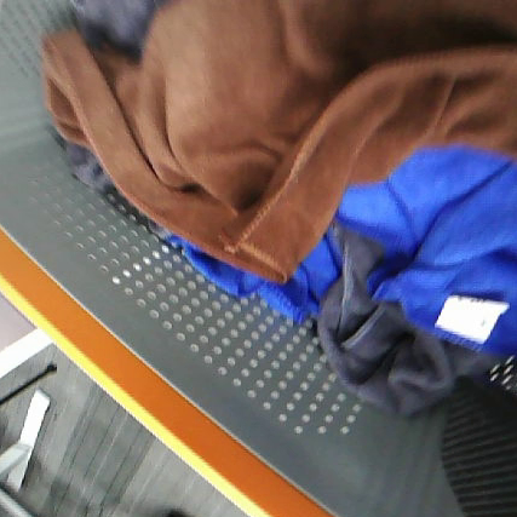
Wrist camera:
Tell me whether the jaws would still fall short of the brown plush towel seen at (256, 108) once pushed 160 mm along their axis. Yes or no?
yes
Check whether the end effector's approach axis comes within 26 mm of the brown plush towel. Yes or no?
no
